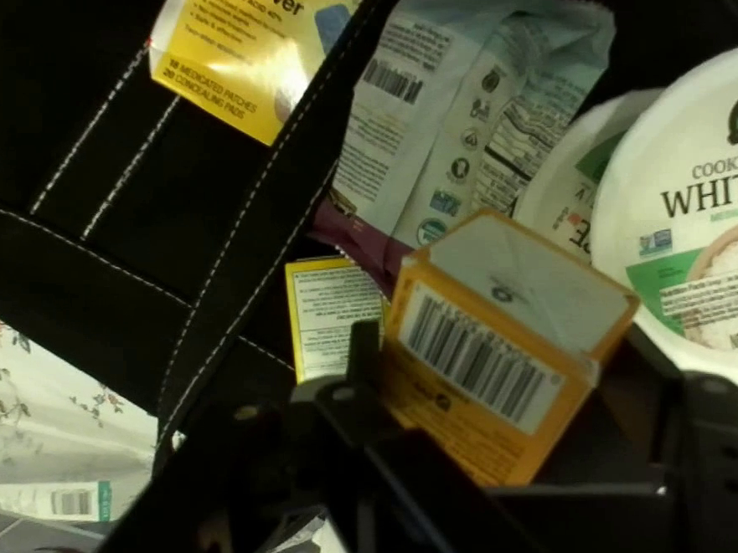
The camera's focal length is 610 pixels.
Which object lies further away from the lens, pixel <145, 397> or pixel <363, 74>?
Pixel <145, 397>.
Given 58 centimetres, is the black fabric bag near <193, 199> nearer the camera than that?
Yes.
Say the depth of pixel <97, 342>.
31.4 centimetres.
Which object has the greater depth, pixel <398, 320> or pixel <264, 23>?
Pixel <264, 23>.
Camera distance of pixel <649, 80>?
26.7 centimetres.
